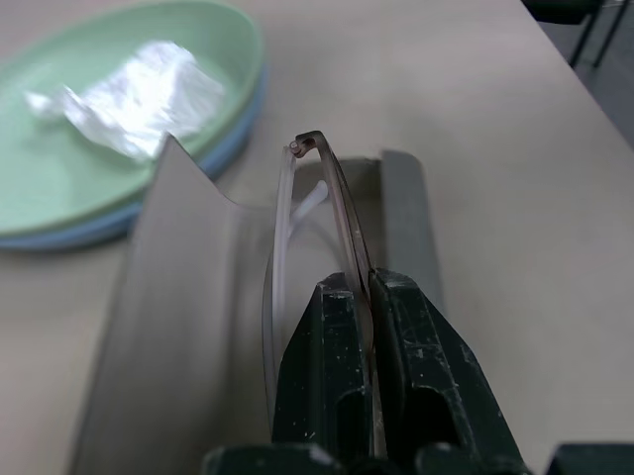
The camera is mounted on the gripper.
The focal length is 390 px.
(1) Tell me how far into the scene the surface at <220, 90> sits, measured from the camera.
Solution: about 8.3 in
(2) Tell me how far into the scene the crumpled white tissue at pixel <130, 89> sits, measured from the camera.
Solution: about 8.8 in
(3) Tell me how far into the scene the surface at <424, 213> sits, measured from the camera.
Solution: about 5.1 in
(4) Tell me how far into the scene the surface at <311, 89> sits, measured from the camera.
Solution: about 8.4 in
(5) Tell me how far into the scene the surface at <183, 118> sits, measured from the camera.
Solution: about 8.0 in
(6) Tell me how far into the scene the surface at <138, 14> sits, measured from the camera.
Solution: about 10.3 in
